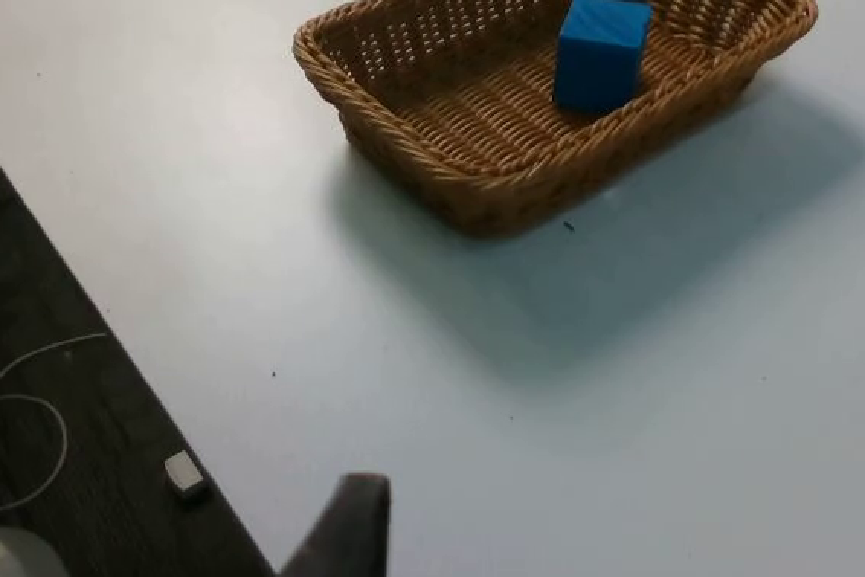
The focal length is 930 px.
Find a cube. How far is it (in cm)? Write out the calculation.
Location: (601, 49)
Edge pixels: (558, 47), (642, 63)
Size in pixels = √((642 − 558)² + (63 − 47)²) = 86 px
True size ≈ 5.2 cm
Distance from the camera = focal length × true size ÷ size in pixels = 930 × 5.2 ÷ 86 = 56.2 cm
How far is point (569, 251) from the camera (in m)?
0.534
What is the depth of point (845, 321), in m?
0.500
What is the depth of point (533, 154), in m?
0.489
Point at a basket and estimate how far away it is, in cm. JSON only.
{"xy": [551, 67], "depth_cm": 64.2}
